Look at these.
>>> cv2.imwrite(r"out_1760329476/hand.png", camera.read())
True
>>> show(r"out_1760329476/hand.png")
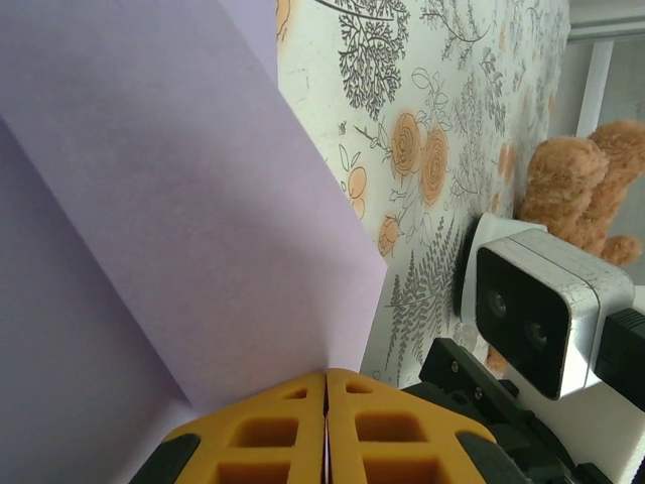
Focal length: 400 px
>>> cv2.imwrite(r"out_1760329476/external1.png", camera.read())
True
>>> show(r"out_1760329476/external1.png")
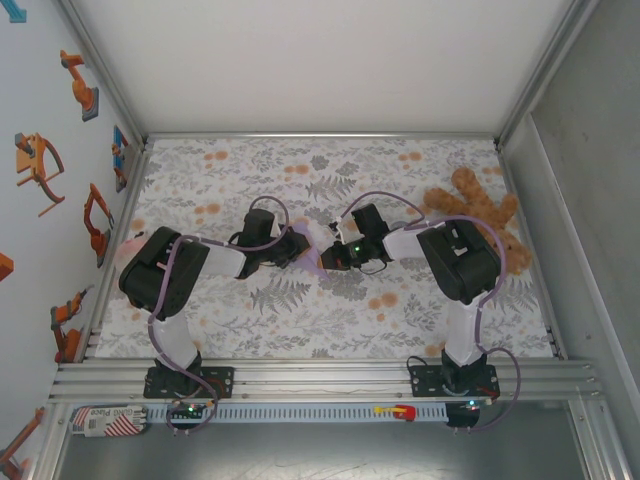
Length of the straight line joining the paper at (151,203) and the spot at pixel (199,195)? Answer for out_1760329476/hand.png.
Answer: 0.8 cm
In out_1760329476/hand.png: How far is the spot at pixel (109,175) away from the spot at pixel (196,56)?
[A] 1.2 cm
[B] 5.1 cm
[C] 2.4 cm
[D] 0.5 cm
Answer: C
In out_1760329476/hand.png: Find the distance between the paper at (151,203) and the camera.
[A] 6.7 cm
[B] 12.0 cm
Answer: A
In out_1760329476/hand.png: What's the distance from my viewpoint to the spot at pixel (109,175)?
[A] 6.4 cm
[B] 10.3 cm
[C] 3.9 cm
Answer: A
